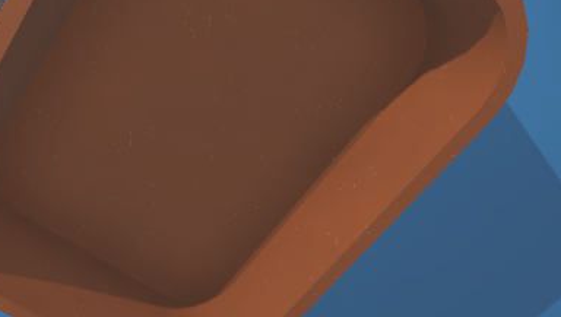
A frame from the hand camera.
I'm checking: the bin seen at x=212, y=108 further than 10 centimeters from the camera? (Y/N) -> Y.
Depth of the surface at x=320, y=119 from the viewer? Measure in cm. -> 29.2 centimeters.
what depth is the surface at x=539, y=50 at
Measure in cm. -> 30.4 centimeters.
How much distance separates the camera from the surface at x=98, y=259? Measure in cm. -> 29.5 centimeters.
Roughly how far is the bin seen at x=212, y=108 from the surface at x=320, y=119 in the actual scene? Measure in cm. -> 6.3 centimeters.
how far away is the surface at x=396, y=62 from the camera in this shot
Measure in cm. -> 28.9 centimeters.
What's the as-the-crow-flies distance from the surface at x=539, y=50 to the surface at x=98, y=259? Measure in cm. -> 29.0 centimeters.
